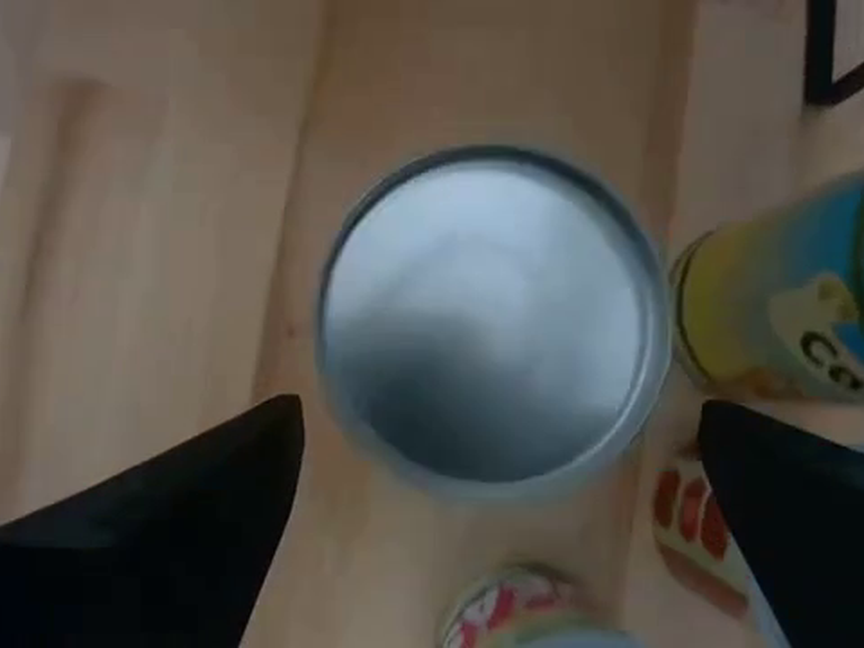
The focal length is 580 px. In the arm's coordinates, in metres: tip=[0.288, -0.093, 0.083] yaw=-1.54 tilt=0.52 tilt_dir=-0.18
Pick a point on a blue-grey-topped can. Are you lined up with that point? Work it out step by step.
Blue-grey-topped can: pixel (495, 305)
Spot straight below the gripper: (505, 430)
Gap right in the image ~ -0.001 m
Gap up in the image ~ 0.026 m
Image right, in the arm's axes = (cos(yaw), sin(yaw)) = (cos(-1.54), sin(-1.54)) = (0.031, -1.000)
Image up, in the arm's axes = (-sin(yaw), cos(yaw)) = (1.000, 0.031)
Move = gap right * image right + gap up * image up = -0.001 * (0.031, -1.000) + 0.026 * (1.000, 0.031) = (0.026, 0.002) m
Target = tip + move = (0.288, -0.093) + (0.026, 0.002) = (0.314, -0.091) m
Length of the move = sqrt(0.026**2 + 0.002**2) = 0.026 m
Lined up (within 0.02 m)? 0.026 >= 0.02, so no
